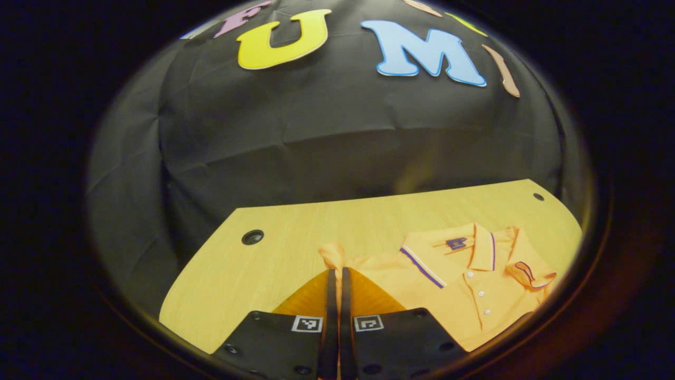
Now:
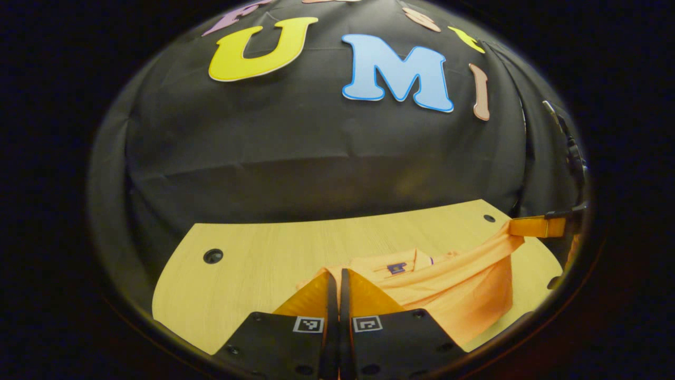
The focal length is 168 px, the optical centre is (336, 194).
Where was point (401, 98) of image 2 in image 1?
[435, 73]
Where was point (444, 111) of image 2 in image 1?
[479, 85]
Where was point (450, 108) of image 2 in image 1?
[483, 83]
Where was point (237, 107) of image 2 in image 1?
[274, 91]
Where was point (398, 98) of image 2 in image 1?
[433, 73]
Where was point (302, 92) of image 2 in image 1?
[337, 71]
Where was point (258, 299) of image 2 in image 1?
[296, 280]
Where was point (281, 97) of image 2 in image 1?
[317, 77]
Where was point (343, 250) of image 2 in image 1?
[396, 226]
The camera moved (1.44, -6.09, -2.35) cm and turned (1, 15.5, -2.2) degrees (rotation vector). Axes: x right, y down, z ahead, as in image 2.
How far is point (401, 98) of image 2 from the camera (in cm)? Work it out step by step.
In image 1: (435, 73)
Lens distortion: too large to triangulate
Depth by eye ≈ 36.3 cm
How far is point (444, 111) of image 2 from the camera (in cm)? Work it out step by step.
In image 1: (479, 85)
Lens distortion: too large to triangulate
Depth by eye ≈ 38.9 cm
